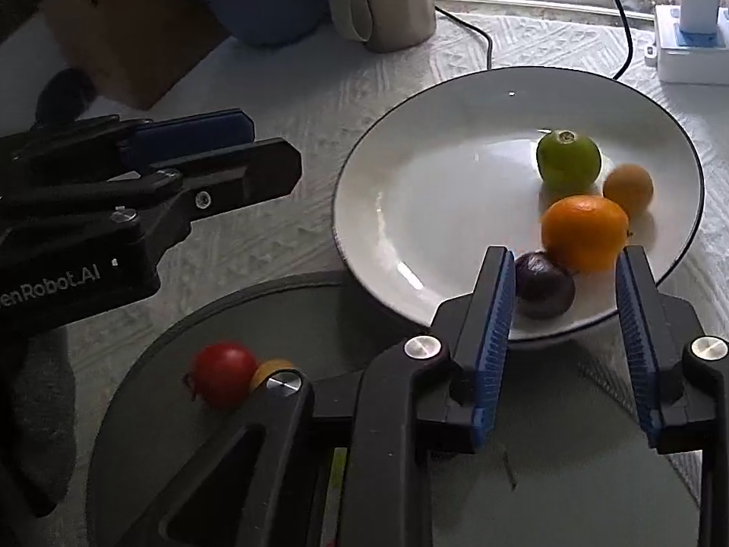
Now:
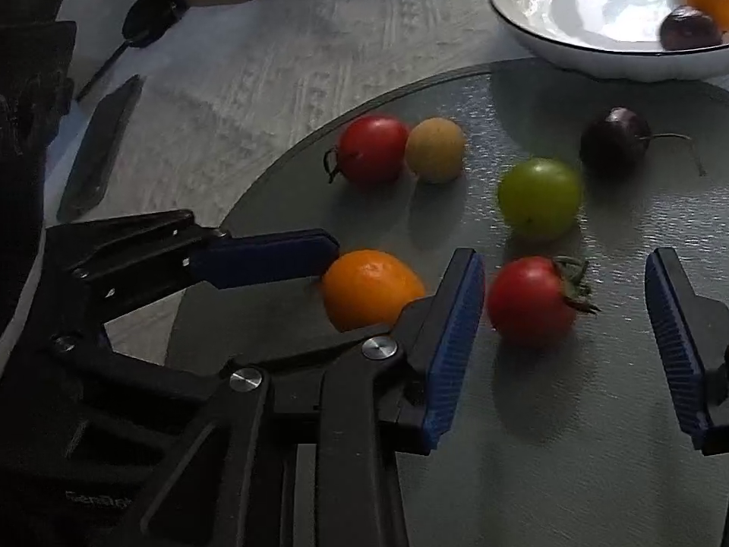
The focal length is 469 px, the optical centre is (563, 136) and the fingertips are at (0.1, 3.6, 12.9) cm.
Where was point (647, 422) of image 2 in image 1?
out of view
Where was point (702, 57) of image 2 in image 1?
[535, 343]
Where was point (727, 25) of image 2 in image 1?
[586, 271]
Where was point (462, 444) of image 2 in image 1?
out of view
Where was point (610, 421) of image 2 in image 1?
out of view
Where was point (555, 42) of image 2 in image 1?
[382, 303]
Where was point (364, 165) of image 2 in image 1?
[217, 394]
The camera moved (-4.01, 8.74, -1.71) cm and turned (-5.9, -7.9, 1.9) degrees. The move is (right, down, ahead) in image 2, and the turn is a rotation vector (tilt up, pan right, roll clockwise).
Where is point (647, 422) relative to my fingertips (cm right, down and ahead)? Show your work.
Match in image 1: out of view, so can't triangulate
Depth ~ 11.7 cm
Right of the camera ~ 2.4 cm
Down from the camera ~ 8.3 cm
Offset = (right, down, depth) - fingertips = (2.4, 8.3, 11.7) - (0.1, 3.6, 12.9) = (2.3, 4.7, -1.2) cm
Between the fingers? no
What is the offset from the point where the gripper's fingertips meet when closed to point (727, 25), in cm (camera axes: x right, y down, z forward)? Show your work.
Match in image 1: (586, 271)
Lens distortion: small
With the camera's turn undone = (586, 271) rotated by (5.9, 7.9, -1.9) degrees = (654, 220)
Parallax in y = 220 - 25 = 195 px
Pixels from centre = 220 - 136 = 84 px
Depth = (focal length * move down - pixels from centre * move ahead) / parallax = (469 * 8.74 - 84 * (-1.71)) / 195 = (4099.06 - (-143.64)) / 195 = 4242.7 / 195 = 21.8 cm
Right of the camera ~ 8.1 cm
Down from the camera ~ -5.5 cm
Offset = (right, down, depth) - fingertips = (8.1, -5.5, 21.8) - (0.1, 3.6, 12.9) = (8.0, -9.1, 8.9) cm
Between the fingers? no
